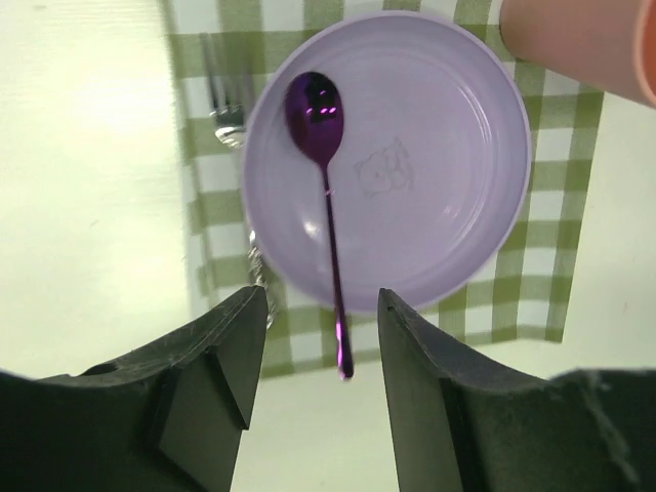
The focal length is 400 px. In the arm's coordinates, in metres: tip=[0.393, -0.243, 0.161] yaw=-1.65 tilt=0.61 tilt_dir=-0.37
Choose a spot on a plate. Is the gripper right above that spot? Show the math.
Plate: at (428, 169)
Where the gripper would land: (290, 214)
Offset right in the image: about 0.101 m
Offset up in the image: about 0.027 m
Image right, in the arm's axes = (cos(yaw), sin(yaw)) = (cos(-1.65), sin(-1.65)) = (-0.079, -0.997)
Image up, in the arm's axes = (-sin(yaw), cos(yaw)) = (0.997, -0.079)
Move = offset right * image right + offset up * image up = 0.101 * (-0.079, -0.997) + 0.027 * (0.997, -0.079) = (0.019, -0.103) m
Goal = tip + move = (0.393, -0.243) + (0.019, -0.103) = (0.412, -0.346) m
Distance to move = sqrt(0.019^2 + (-0.103)^2) = 0.105 m
Lined up (within 0.02 m)? 0.105 >= 0.02, so no
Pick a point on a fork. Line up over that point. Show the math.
Fork: at (233, 101)
Where the gripper would land: (290, 214)
Offset right in the image: about -0.034 m
Offset up in the image: about 0.073 m
Image right, in the arm's axes = (cos(yaw), sin(yaw)) = (cos(-1.65), sin(-1.65)) = (-0.079, -0.997)
Image up, in the arm's axes = (-sin(yaw), cos(yaw)) = (0.997, -0.079)
Move = offset right * image right + offset up * image up = -0.034 * (-0.079, -0.997) + 0.073 * (0.997, -0.079) = (0.075, 0.028) m
Goal = tip + move = (0.393, -0.243) + (0.075, 0.028) = (0.468, -0.215) m
Distance to move = sqrt(0.075^2 + 0.028^2) = 0.080 m
Lined up before moving (within 0.02 m)? 0.080 >= 0.02, so no
